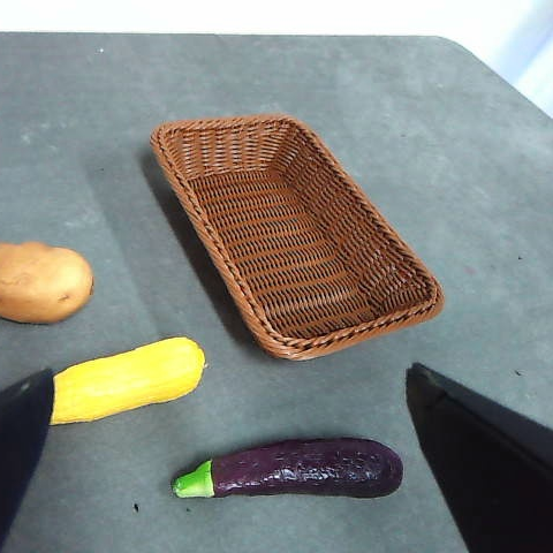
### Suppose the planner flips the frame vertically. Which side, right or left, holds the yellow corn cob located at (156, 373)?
Left.

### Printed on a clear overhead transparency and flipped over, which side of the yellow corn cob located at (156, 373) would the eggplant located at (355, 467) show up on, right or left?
Left.

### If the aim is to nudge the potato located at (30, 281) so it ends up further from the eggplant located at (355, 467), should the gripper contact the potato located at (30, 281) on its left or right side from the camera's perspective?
Right.

